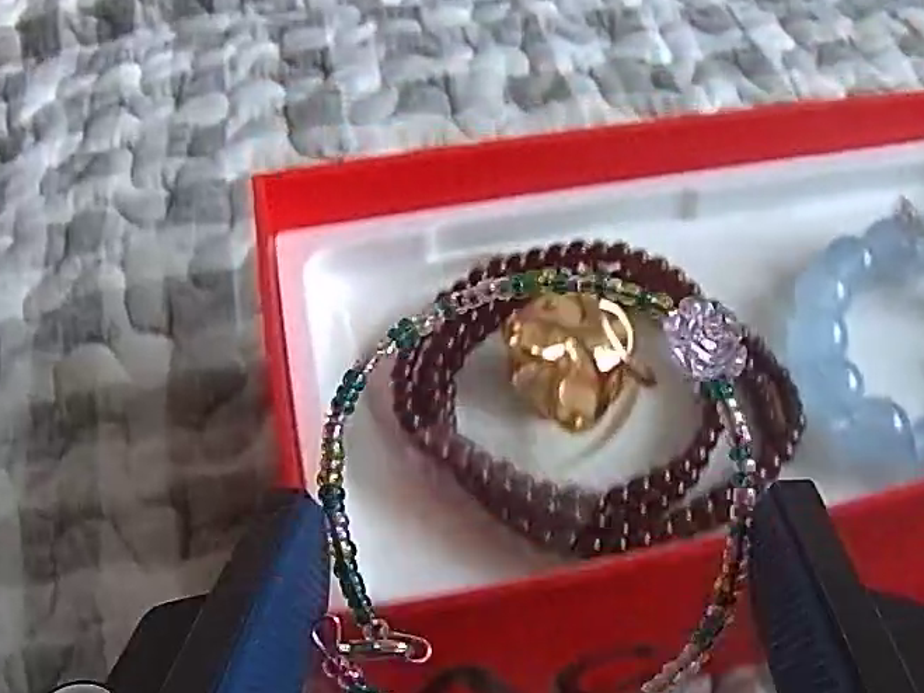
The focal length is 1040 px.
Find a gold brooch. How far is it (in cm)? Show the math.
Location: (572, 348)
Opposite edges: (520, 394), (627, 314)
Size in the image = sqrt((627 - 520)**2 + (394 - 314)**2) = 134 px
Real size ~ 2.4 cm
Distance from the camera = focal length * real size / size in the image = 1040 * 2.4 / 134 = 18.6 cm
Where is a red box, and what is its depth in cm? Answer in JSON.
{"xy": [564, 640], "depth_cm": 15.1}
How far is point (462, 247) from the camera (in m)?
0.206
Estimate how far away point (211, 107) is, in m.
0.299
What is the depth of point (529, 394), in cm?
18.0
